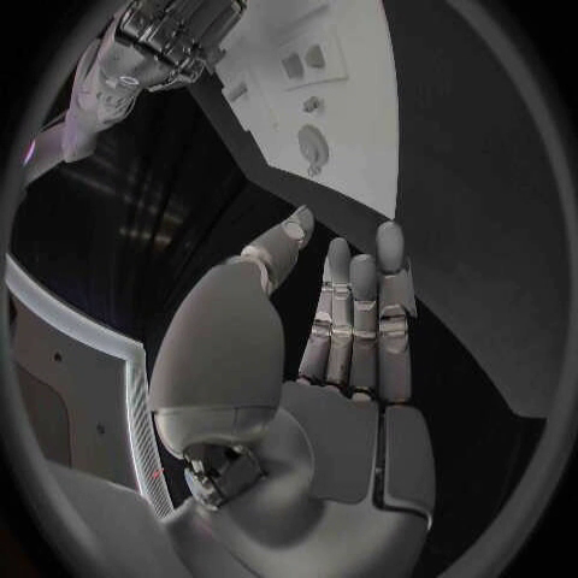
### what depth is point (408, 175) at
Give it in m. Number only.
0.145

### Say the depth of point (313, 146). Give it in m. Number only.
0.212

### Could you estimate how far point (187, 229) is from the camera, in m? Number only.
1.018

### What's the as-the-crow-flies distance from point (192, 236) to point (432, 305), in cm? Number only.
136.3

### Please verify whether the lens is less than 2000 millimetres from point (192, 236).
Yep.

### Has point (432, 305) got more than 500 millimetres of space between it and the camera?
Nope.

